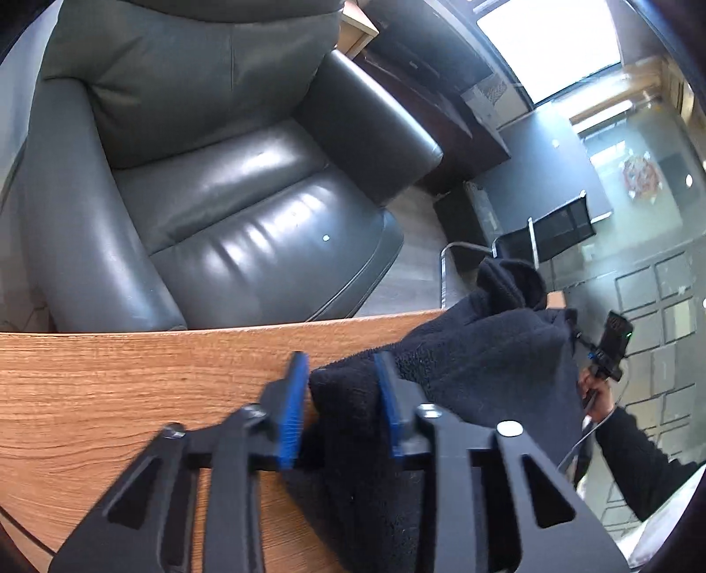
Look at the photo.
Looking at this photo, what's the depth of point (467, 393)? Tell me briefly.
The z-distance from the camera to point (467, 393) is 14.5 centimetres.

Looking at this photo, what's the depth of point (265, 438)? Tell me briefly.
The z-distance from the camera to point (265, 438) is 6.7 centimetres.

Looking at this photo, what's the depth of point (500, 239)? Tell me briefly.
The z-distance from the camera to point (500, 239) is 141.7 centimetres.

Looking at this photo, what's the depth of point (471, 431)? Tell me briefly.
The z-distance from the camera to point (471, 431) is 6.5 centimetres.

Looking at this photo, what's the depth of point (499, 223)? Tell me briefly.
The z-distance from the camera to point (499, 223) is 173.0 centimetres.

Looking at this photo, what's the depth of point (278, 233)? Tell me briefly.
The z-distance from the camera to point (278, 233) is 48.2 centimetres.

